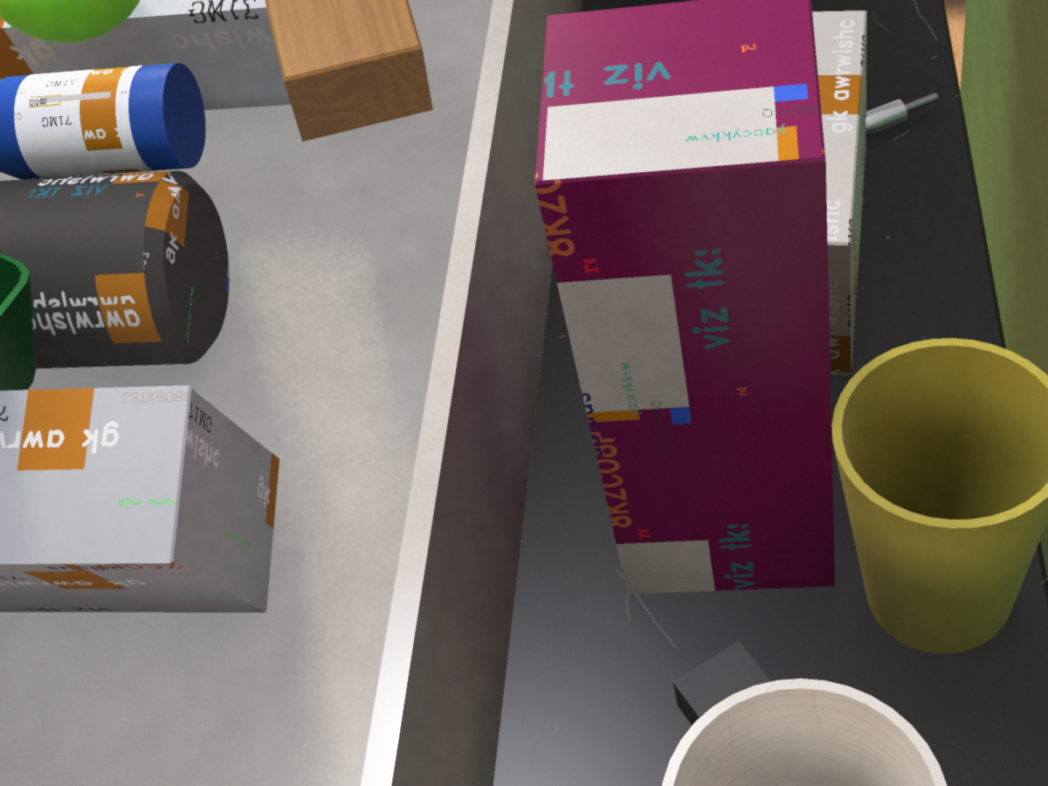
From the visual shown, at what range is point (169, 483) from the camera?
521 millimetres

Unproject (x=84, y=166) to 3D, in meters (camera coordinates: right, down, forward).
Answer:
(-0.184, -0.095, 0.648)

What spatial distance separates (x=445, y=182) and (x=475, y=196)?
0.182 meters

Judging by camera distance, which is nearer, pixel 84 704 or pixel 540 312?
pixel 84 704

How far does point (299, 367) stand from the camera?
67.2 cm

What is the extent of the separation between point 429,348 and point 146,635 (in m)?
0.169

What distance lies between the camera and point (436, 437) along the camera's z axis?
48.7cm

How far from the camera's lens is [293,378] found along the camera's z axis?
669 millimetres

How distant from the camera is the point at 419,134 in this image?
29.60 inches

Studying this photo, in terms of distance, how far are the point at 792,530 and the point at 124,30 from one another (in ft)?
1.362

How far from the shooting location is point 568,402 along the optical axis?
0.639m

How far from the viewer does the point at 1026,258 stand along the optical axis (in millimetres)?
1423

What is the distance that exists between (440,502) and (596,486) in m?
0.144

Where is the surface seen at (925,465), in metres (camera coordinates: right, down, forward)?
(0.141, 0.025, 0.543)

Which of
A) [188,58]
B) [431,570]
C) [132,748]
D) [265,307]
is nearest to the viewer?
[431,570]

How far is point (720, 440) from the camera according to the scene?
498 millimetres

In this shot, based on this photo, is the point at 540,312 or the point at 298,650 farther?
the point at 540,312
